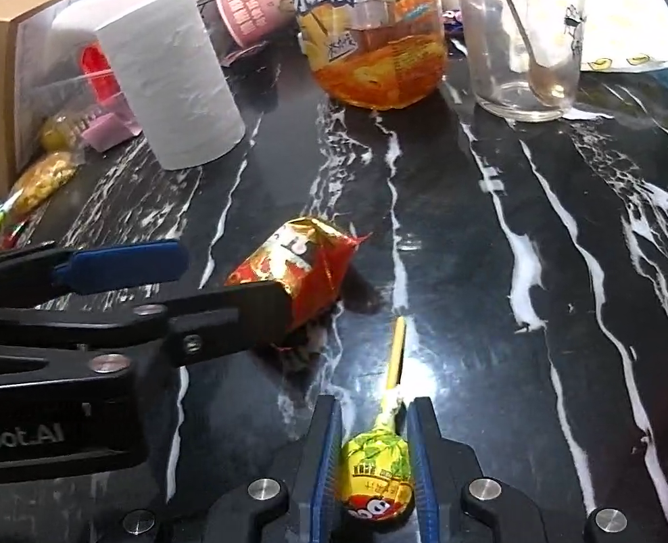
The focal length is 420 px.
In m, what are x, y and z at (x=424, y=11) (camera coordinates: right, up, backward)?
(0.054, 0.169, -0.227)

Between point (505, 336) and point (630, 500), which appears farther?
point (505, 336)

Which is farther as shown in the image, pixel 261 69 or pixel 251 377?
pixel 261 69

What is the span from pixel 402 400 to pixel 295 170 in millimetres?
163

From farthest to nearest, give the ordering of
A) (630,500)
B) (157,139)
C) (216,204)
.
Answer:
1. (157,139)
2. (216,204)
3. (630,500)

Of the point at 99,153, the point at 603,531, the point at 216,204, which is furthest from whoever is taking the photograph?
the point at 99,153

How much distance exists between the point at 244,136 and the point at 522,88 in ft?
0.659

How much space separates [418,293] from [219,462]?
0.105m

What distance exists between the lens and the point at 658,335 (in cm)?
12.6

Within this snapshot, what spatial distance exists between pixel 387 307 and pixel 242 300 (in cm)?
7.0

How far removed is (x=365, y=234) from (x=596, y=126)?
0.173 meters

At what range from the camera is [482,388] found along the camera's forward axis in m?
0.136

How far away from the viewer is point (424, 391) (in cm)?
14.1

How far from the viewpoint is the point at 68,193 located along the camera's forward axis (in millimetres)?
348

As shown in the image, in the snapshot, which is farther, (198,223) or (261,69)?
(261,69)

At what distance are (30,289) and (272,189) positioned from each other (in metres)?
0.153

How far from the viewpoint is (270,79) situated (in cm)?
37.5

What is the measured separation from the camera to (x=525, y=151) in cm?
21.6

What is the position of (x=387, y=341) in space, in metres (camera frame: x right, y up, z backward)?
(0.021, -0.027, -0.159)

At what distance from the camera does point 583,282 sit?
15.2 centimetres

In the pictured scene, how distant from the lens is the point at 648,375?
118 mm

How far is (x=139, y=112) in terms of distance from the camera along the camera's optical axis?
10.36 inches

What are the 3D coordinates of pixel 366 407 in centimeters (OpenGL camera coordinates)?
(1.1, -4.8, -14.3)
